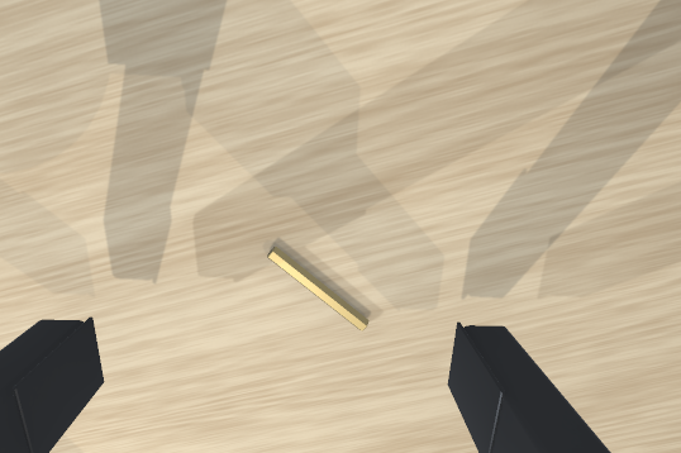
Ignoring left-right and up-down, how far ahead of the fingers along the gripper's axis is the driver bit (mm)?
19 mm.
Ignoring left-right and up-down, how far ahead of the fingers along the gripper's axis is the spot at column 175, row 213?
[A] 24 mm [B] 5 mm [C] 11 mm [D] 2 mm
A
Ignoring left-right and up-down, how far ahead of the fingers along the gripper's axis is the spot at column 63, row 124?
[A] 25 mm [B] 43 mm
A
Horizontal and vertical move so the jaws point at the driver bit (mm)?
Right 11 mm, then up 10 mm.
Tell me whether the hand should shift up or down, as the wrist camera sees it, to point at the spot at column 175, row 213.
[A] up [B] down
A
